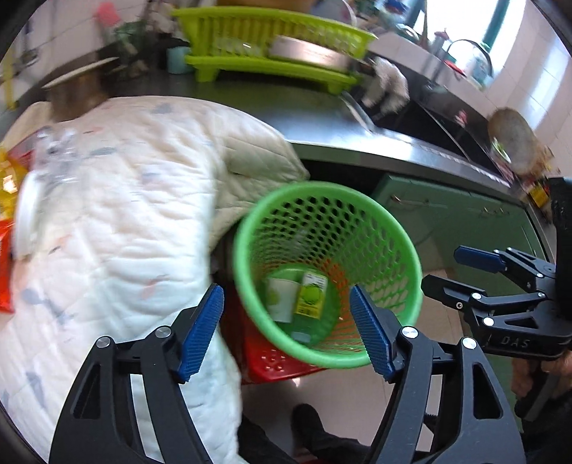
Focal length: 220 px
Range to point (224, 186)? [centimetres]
About 34.9 centimetres.
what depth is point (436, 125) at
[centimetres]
57.3 centimetres from the camera.
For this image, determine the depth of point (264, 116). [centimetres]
Looks like 32.3 centimetres.
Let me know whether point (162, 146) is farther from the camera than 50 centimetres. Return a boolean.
False
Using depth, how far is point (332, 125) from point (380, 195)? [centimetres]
The distance is about 17.6 centimetres.
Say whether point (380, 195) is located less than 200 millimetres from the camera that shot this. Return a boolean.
False
